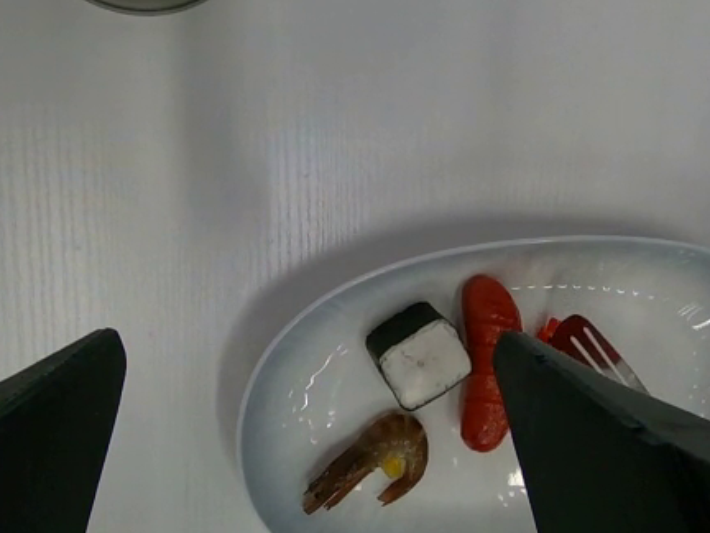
**Which direction, right or left, would you tug the white oval plate near (704, 333) to get it nearer the middle of the image?**
left

**In a per-half count of items, which half's total, right or left, does the red sausage near (488, 308) not add to?**
left

**Should a person facing the camera turn left to look at the red sausage near (488, 308)?**
yes

**If the white oval plate near (704, 333) gets towed away from the middle of the image, which side goes first, right or left?**
right

